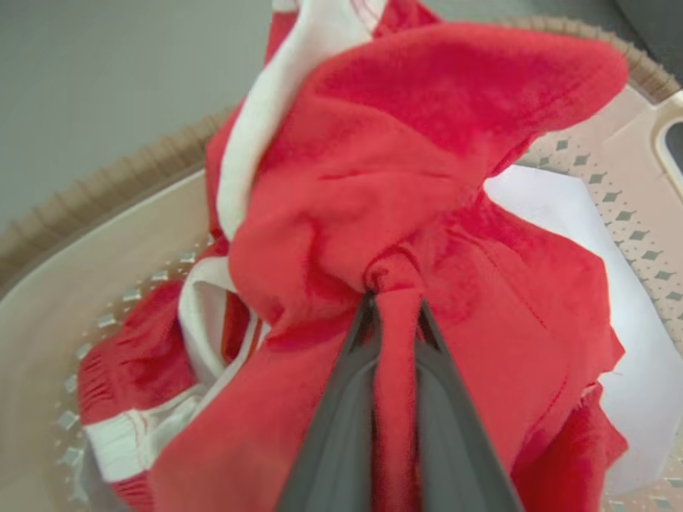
Operator: the depth at pixel (128, 166)?
Robot: 11.6 cm
Operator: What depth does the camera see pixel (55, 373) at?
Robot: 14.2 cm
Operator: From this vantage point, how far off is pixel (116, 271)?
Robot: 13.8 cm
Operator: What distance separates pixel (148, 284) from the camera?
Robot: 15.3 cm
Operator: Can you tell how far pixel (220, 24) is from the camera?
Robot: 31.6 cm
Operator: Pixel (149, 228) vs pixel (139, 98), which is nearer the lens?
Robot: Pixel (149, 228)
